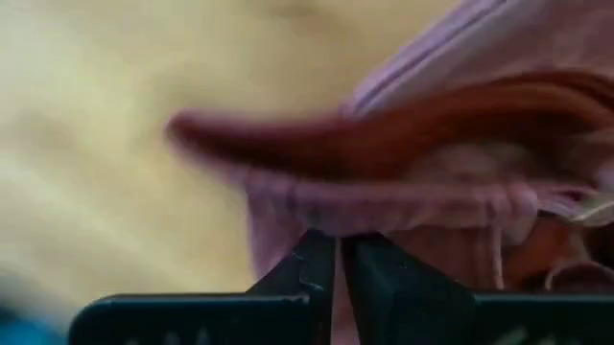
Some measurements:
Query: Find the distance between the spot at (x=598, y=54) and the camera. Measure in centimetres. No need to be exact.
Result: 9 cm
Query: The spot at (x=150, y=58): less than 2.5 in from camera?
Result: no
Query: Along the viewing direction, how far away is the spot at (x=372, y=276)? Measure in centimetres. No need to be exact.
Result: 7 cm
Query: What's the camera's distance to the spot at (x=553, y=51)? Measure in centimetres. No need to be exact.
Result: 9 cm
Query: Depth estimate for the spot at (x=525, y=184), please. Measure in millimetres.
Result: 110 mm
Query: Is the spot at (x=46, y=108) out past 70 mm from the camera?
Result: yes
